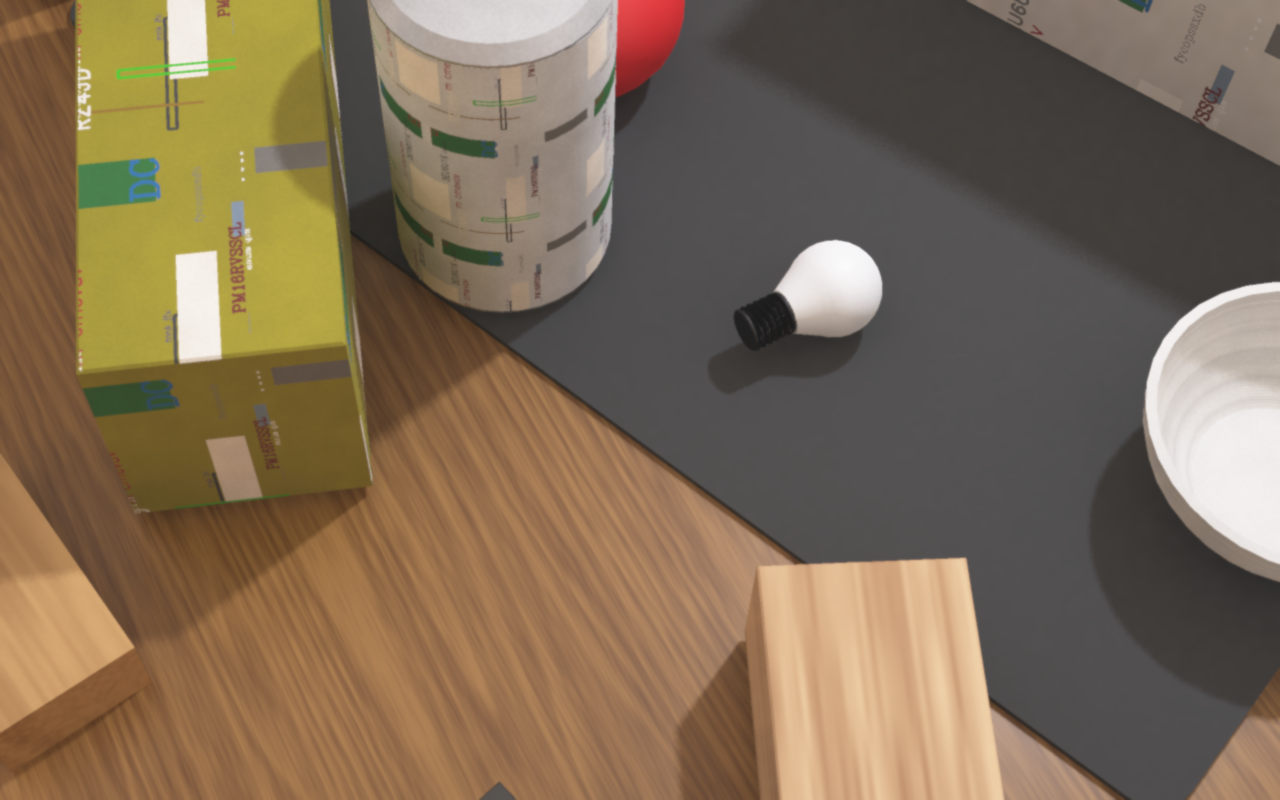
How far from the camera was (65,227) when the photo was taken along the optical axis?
60.8 centimetres

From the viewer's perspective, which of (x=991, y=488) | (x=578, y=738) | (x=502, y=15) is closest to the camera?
(x=502, y=15)

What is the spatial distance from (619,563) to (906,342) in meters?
0.115

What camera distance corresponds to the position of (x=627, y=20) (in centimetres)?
59.4

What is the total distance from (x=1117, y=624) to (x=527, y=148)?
0.212m

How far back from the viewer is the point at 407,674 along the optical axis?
536mm

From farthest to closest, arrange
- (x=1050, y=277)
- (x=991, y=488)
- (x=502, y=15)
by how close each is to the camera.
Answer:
(x=1050, y=277) → (x=991, y=488) → (x=502, y=15)

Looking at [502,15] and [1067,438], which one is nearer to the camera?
[502,15]

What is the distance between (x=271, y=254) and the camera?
50.8 cm

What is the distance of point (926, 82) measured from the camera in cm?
64.5

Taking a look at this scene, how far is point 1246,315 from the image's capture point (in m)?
0.566

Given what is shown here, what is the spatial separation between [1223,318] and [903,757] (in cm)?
17.4

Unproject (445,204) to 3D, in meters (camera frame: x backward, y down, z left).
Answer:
(-0.547, -0.055, 0.055)

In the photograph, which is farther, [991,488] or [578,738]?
[991,488]

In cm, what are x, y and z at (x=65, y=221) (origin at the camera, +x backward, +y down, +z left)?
(-60.9, -5.6, 18.0)

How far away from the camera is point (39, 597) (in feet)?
1.700

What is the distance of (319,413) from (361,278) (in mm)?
89

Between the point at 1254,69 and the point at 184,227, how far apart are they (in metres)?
0.331

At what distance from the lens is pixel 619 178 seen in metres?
0.621

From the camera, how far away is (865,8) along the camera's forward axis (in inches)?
26.01

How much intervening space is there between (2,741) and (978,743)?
25.0 cm

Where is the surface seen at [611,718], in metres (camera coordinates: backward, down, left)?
(-0.531, 0.087, 0.008)
